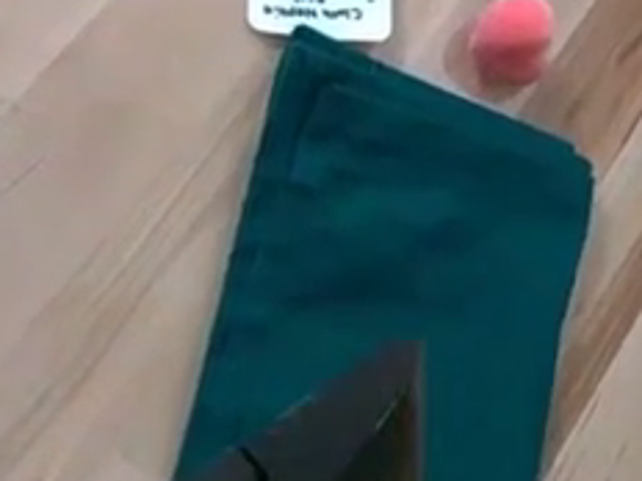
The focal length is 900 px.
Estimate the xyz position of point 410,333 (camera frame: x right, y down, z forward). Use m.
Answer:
(0.032, 0.033, 0.318)

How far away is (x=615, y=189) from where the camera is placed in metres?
0.35

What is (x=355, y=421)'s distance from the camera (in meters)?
0.08

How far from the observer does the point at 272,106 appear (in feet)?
1.00

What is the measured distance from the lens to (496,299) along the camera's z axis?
32.4 cm

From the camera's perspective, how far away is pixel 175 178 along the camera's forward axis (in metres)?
0.32

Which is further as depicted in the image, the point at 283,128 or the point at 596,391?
the point at 596,391

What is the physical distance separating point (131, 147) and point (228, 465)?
0.25m

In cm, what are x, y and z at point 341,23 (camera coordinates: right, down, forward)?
(0.8, -7.8, 32.8)

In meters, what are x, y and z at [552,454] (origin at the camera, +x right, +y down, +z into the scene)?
(0.087, 0.082, 0.331)

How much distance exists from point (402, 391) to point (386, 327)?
0.23 meters

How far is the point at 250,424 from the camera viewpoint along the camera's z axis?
0.984ft

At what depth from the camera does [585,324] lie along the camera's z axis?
340 millimetres

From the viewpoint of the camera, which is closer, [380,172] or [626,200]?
[380,172]

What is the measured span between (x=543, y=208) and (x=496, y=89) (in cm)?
5.1

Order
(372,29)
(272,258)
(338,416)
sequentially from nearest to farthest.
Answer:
(338,416) → (272,258) → (372,29)

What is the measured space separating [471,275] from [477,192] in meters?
0.03

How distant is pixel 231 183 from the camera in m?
0.32

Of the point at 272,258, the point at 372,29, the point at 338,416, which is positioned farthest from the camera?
the point at 372,29

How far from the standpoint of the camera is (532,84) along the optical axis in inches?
13.61

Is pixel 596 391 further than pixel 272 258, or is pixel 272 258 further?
pixel 596 391

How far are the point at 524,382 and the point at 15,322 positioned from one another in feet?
0.56

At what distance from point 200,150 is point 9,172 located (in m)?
0.06
